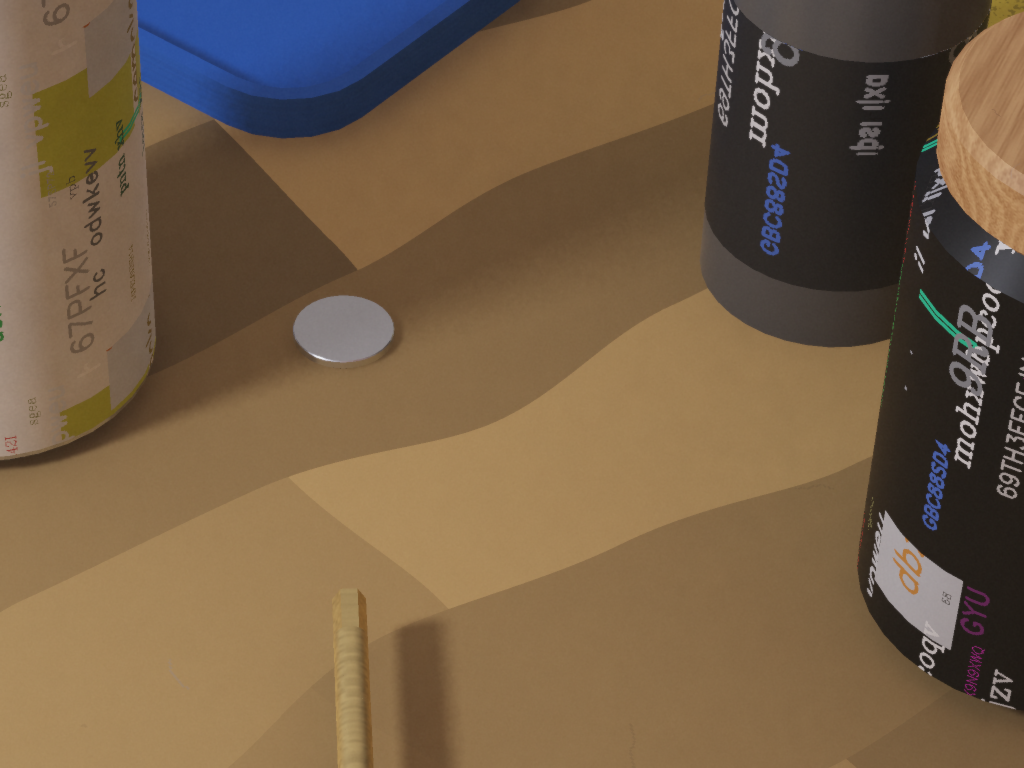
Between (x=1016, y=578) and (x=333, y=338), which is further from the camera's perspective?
(x=333, y=338)

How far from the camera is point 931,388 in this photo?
1.744 feet

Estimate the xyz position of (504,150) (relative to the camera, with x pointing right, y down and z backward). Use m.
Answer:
(-0.002, -0.051, -0.687)

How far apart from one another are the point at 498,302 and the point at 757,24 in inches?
3.40

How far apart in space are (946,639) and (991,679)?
11 millimetres

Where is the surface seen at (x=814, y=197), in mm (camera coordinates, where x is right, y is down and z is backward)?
(59, -37, -617)

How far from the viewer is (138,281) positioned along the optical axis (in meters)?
0.603

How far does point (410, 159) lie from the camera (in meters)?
0.683

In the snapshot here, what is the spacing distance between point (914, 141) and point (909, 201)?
1.5cm

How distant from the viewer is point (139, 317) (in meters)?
0.609

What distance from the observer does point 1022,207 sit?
1.631ft

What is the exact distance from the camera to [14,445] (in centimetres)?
60.2

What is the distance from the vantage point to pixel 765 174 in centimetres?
61.9

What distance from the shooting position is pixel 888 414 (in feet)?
1.812

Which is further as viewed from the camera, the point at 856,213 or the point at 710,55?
the point at 710,55

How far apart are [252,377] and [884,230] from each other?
12.9 centimetres

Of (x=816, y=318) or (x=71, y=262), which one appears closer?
(x=71, y=262)
